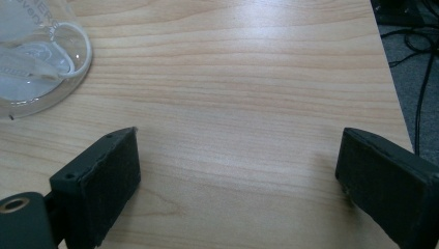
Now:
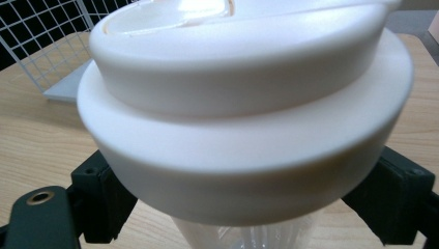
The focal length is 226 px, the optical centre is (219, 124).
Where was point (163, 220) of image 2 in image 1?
out of view
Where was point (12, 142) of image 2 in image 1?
out of view
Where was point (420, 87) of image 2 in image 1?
out of view
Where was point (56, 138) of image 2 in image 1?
out of view
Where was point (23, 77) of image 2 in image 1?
out of view
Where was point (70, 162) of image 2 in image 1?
out of view
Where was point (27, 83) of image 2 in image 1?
out of view
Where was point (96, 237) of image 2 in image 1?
on the gripper
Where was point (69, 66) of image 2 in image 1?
out of view
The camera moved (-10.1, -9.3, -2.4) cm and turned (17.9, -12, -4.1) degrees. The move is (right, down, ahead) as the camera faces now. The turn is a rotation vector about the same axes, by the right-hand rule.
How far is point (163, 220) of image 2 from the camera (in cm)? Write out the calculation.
In image 1: out of view, so can't triangulate
Depth ≈ 20.3 cm
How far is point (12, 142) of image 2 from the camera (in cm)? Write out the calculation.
In image 1: out of view, so can't triangulate
Depth ≈ 31.5 cm
